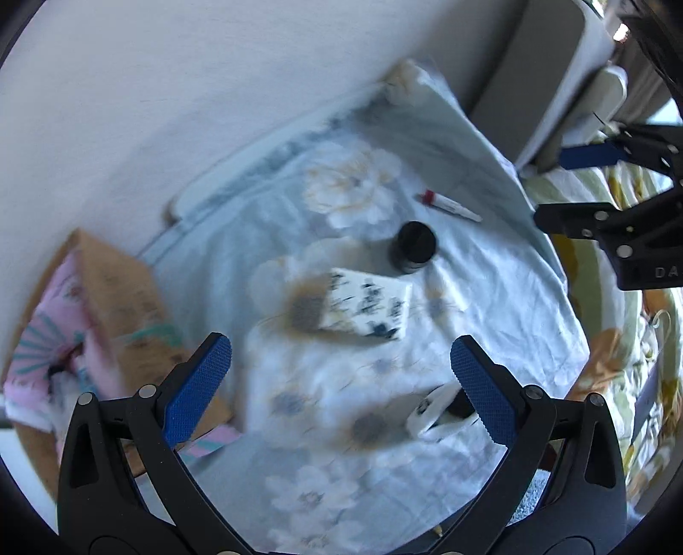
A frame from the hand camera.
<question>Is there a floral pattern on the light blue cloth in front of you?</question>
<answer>Yes, there is.</answer>
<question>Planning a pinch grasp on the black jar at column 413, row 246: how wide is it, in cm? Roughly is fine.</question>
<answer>About 5 cm</answer>
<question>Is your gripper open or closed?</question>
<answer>It is open.</answer>
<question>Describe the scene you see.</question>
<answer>A light blue cloth with a floral print covers a surface next to a pale wall, and on it are a small patterned box, a round black-topped item, a white tube with a red cap and a black-and-white object. A brown bag or box with pink material inside is on the left, and patterned fabric with green, yellow and orange tones is on the right. Black gripper parts with blue pads reach in from the edges.</answer>
